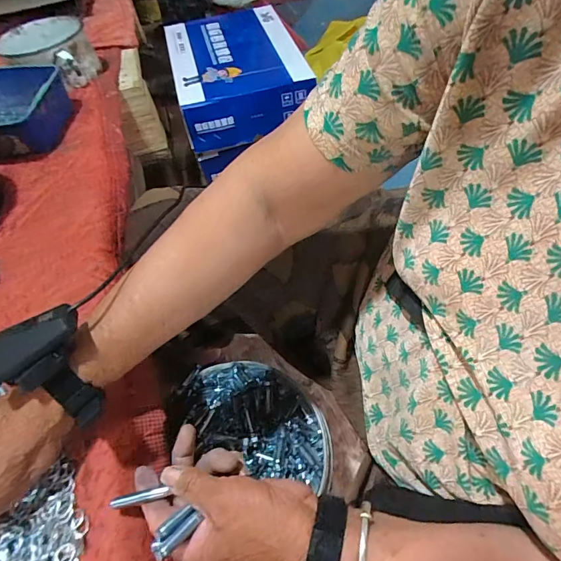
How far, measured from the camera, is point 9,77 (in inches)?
24.59

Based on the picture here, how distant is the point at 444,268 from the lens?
272 millimetres

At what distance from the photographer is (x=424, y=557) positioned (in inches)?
10.52

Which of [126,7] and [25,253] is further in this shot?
[126,7]

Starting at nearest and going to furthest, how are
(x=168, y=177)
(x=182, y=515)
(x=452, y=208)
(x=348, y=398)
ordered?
(x=452, y=208)
(x=182, y=515)
(x=348, y=398)
(x=168, y=177)

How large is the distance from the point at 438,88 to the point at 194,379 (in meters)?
0.522

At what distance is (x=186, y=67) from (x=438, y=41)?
781 mm

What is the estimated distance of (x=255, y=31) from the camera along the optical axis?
95.3 cm

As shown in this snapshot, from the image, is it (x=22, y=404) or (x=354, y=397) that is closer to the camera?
(x=22, y=404)

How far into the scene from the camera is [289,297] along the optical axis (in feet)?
1.657

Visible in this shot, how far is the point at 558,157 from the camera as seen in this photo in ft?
0.664

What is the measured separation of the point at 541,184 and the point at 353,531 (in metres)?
0.260

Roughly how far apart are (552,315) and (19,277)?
51.6 cm

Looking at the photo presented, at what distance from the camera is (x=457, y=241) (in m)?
0.263

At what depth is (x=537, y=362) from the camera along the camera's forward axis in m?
0.227

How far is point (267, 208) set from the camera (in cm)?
33.4

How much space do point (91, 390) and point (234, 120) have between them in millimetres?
655

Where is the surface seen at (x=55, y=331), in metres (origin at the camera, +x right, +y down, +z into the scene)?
(-0.162, 0.035, 0.297)

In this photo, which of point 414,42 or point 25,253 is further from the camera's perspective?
point 25,253

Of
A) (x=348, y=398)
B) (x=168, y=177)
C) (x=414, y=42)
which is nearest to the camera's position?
(x=414, y=42)

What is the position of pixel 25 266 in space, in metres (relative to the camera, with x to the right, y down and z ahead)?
(-0.295, -0.018, 0.475)

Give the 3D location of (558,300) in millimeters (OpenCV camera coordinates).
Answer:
(155, 11, 212)

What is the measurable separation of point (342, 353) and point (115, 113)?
517 millimetres
